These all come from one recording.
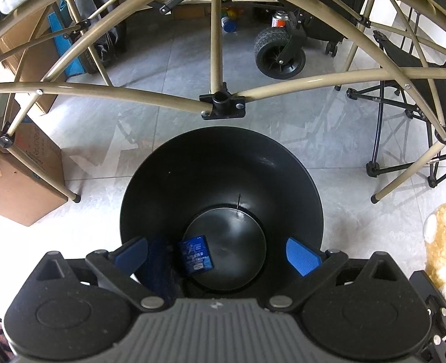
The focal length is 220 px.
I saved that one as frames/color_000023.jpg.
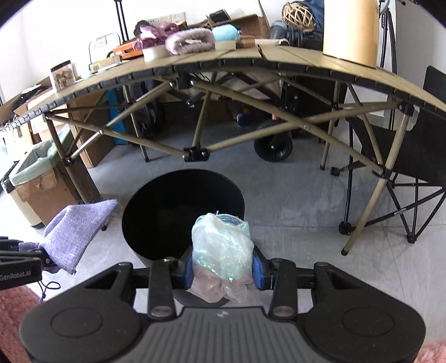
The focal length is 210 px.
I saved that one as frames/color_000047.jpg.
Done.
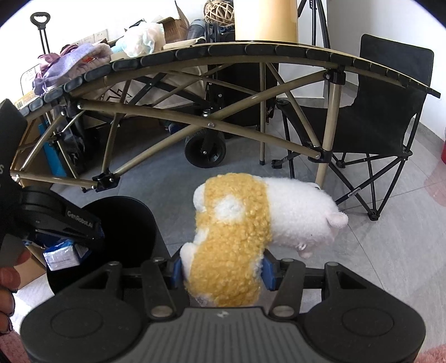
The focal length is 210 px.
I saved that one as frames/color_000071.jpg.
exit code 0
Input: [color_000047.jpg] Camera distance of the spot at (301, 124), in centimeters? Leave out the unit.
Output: 31.0
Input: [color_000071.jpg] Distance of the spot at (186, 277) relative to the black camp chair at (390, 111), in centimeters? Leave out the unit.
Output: 66.0
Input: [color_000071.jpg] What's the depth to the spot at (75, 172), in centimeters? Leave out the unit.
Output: 74.4
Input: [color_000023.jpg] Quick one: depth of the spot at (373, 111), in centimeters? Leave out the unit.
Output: 64.2
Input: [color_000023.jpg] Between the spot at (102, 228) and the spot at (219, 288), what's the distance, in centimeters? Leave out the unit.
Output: 32.6
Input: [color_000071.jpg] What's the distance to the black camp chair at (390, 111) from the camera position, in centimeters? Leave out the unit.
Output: 41.2
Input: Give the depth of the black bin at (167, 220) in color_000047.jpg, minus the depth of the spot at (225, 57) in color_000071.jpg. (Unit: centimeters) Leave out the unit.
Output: 30.5
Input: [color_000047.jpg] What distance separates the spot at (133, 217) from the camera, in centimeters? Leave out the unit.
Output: 37.0
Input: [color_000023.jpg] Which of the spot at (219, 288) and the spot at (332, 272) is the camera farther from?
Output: spot at (219, 288)
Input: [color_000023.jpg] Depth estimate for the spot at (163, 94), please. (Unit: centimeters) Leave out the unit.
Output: 21.2
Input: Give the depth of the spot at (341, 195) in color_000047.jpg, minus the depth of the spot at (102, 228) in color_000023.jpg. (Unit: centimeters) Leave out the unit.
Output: 23.1
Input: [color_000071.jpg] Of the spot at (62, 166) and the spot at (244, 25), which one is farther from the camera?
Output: spot at (62, 166)
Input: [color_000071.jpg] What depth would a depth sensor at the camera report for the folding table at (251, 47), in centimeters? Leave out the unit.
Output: 14.6
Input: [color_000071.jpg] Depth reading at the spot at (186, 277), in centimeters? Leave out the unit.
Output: 10.3
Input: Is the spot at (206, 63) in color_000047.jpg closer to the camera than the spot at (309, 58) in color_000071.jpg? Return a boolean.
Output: false
